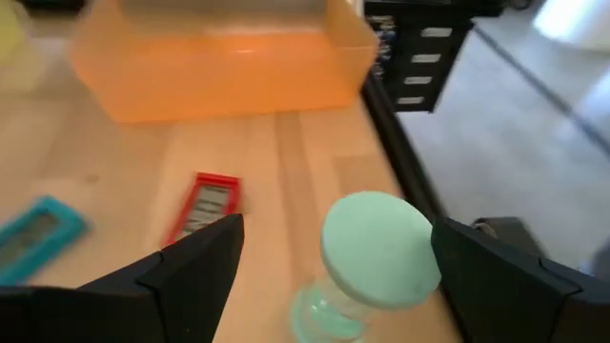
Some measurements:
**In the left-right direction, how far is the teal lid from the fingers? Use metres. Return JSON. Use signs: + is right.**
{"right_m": 0.014}

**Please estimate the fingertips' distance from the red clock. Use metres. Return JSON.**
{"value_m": 0.132}

